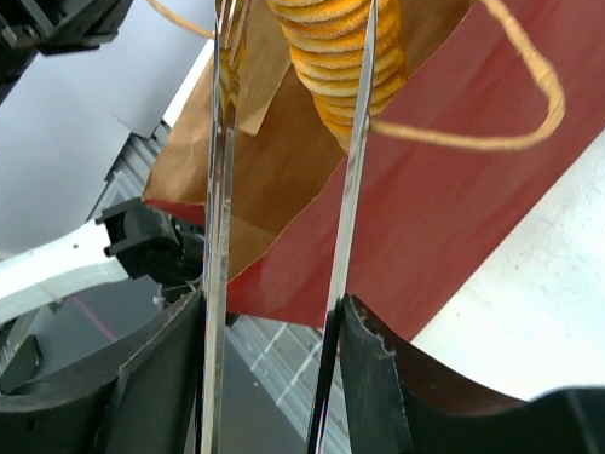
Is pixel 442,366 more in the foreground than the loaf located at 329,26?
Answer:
Yes.
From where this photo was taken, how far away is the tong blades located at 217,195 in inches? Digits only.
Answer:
6.1
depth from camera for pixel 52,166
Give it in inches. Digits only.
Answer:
29.1
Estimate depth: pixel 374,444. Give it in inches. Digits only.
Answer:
3.3
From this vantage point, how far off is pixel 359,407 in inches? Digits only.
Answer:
4.0
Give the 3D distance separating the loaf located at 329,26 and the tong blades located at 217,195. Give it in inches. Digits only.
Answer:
2.8
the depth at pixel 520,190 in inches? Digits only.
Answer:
14.7
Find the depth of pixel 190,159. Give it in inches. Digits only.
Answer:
11.3
